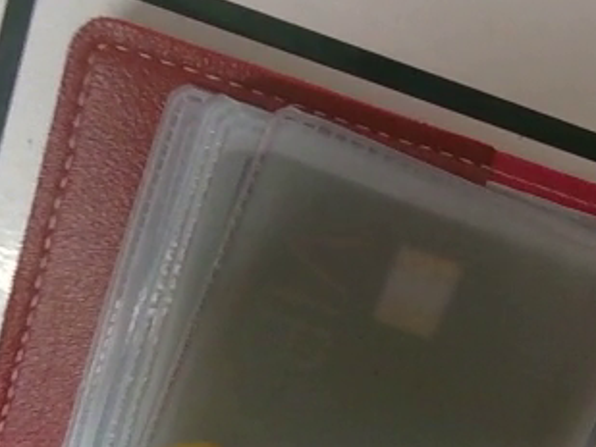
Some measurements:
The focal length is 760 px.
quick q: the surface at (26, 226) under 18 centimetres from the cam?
yep
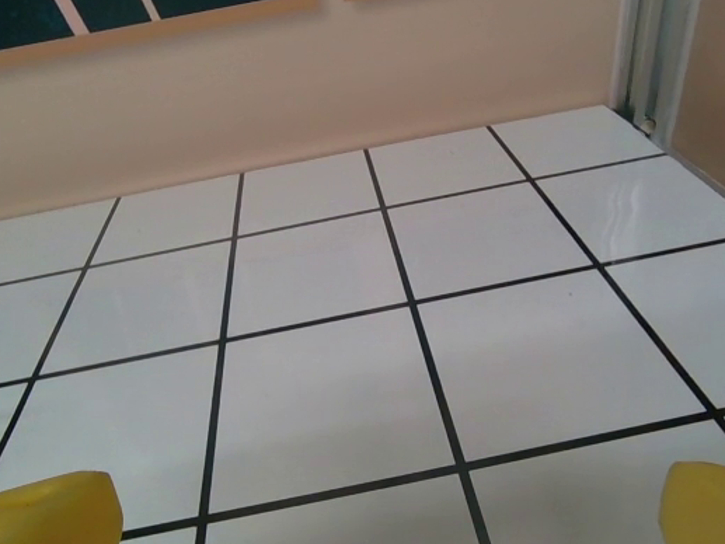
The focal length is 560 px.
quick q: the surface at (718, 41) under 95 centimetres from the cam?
yep
